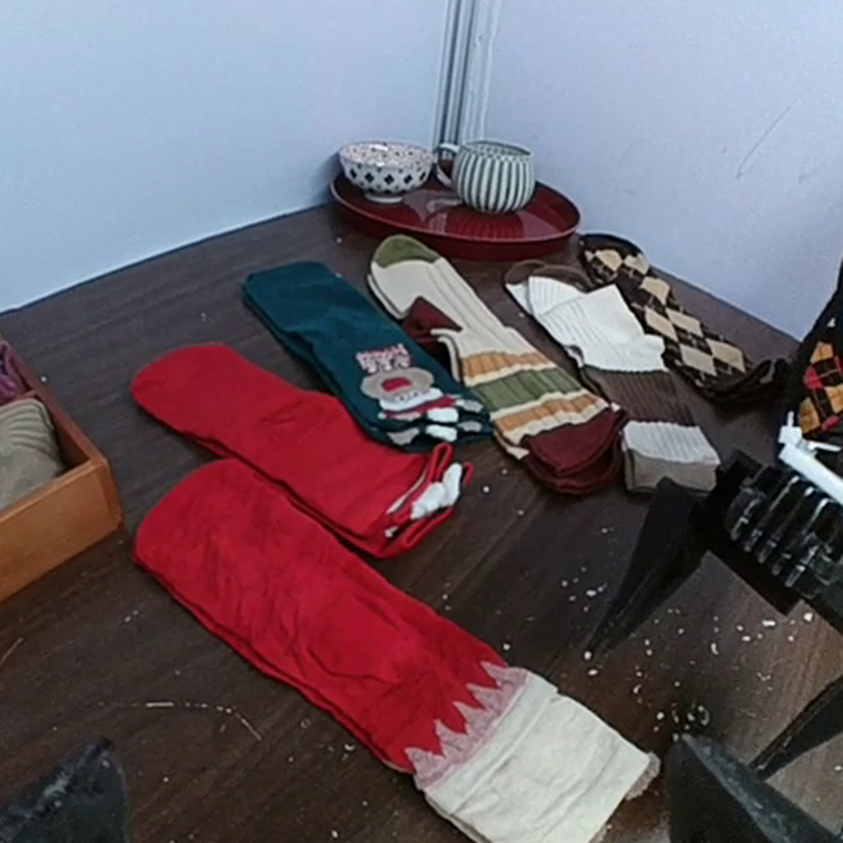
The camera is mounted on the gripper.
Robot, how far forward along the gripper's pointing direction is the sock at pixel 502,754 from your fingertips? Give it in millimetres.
103mm

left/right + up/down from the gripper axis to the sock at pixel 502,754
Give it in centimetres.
Right by 4.3cm / down by 12.5cm

